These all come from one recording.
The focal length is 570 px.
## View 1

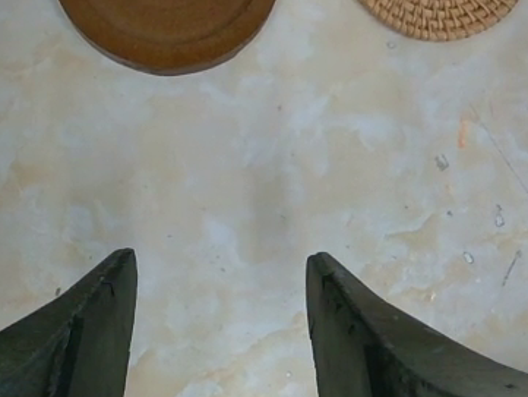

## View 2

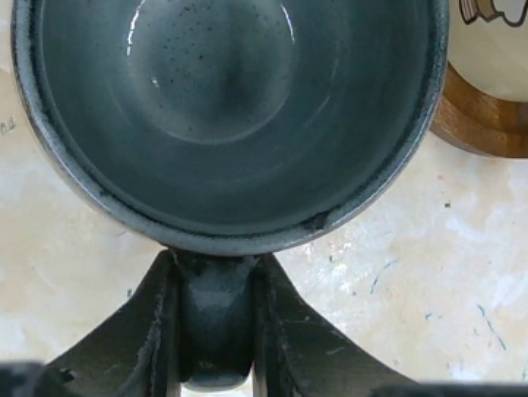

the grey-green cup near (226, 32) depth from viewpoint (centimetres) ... 13
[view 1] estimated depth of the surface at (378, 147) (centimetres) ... 28
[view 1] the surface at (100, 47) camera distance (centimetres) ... 25
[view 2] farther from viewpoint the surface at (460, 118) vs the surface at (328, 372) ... surface at (460, 118)
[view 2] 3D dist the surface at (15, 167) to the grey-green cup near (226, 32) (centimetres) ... 11
